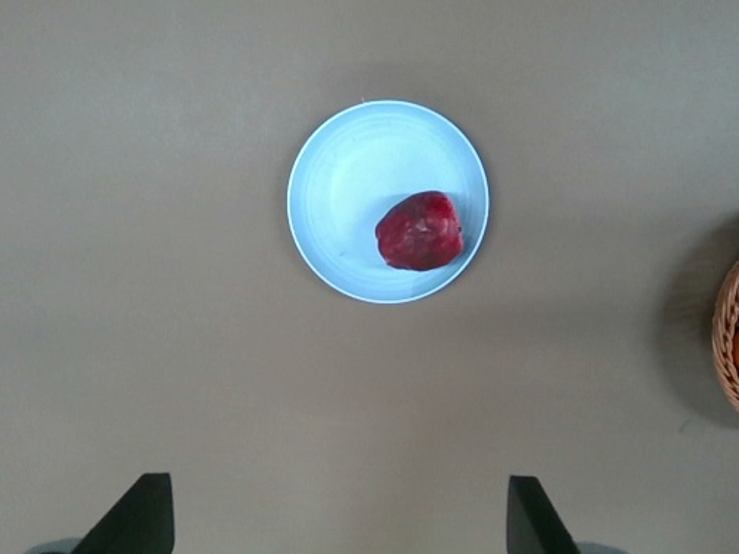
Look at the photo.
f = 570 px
[INFO] direct distance the surface at <455, 163>–the surface at <216, 223>: 25 centimetres
[INFO] farther of the surface at <515, 519> and the surface at <634, 387>: the surface at <634, 387>
[INFO] the surface at <216, 223> depth (from camera): 60 centimetres
[INFO] range to the surface at <358, 287>: 59 centimetres
[INFO] the surface at <641, 24> camera depth: 54 centimetres
[INFO] the surface at <634, 387> / the surface at <188, 414> distance: 50 centimetres
[INFO] distance from camera to the surface at <188, 414>: 65 centimetres
